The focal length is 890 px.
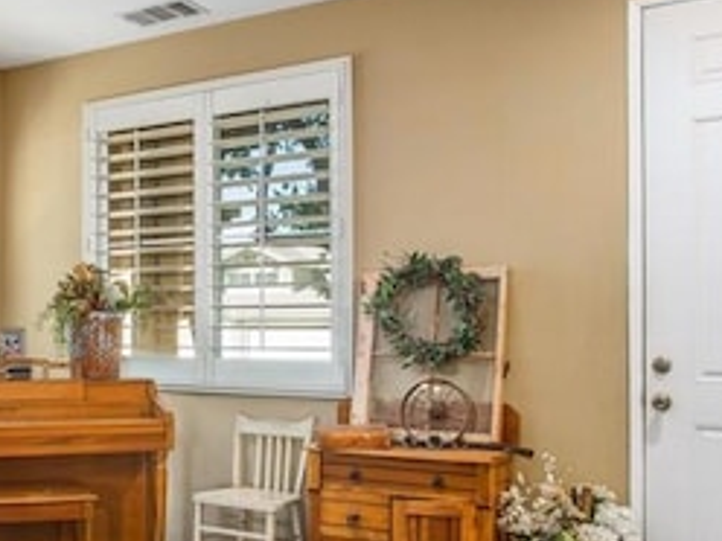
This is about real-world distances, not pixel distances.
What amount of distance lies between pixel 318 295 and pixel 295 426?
25.0 inches

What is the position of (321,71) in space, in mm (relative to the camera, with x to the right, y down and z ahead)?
(-214, -933, 4357)

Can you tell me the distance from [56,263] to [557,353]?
271cm

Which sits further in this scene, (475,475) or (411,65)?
(411,65)

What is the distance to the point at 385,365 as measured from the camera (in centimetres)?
412

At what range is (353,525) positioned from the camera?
3649mm

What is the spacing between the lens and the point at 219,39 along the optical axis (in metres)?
4.59

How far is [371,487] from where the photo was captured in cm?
363

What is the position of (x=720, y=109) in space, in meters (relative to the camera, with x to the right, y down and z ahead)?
(1.28, -0.58, 3.77)

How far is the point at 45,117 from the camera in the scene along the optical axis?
498cm

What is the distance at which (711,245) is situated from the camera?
3.73 meters

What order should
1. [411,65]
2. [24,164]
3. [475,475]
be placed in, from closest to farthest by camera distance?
1. [475,475]
2. [411,65]
3. [24,164]

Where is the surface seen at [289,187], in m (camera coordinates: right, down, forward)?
(-0.36, -0.39, 4.37)

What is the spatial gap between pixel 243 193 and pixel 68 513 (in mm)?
1789

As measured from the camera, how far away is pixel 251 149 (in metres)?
4.47

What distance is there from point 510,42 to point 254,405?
2.01 meters

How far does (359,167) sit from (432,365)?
3.28 ft

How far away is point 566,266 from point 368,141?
1054 mm

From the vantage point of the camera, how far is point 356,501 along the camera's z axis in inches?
144

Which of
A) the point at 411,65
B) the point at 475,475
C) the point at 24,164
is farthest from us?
the point at 24,164

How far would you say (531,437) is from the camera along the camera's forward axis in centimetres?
391

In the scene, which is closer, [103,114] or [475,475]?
[475,475]

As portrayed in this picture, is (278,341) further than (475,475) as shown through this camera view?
Yes
